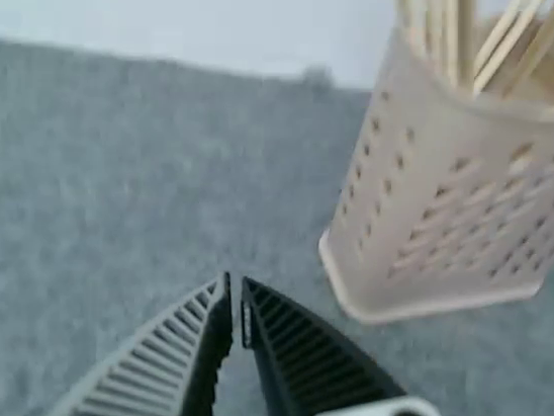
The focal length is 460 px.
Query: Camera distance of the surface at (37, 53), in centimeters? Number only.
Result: 40.8
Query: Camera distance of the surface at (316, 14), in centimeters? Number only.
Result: 41.5
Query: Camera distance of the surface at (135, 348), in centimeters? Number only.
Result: 9.2
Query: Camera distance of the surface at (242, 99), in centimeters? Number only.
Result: 39.6
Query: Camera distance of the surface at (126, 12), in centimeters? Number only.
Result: 42.7
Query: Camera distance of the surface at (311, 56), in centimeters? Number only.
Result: 44.2
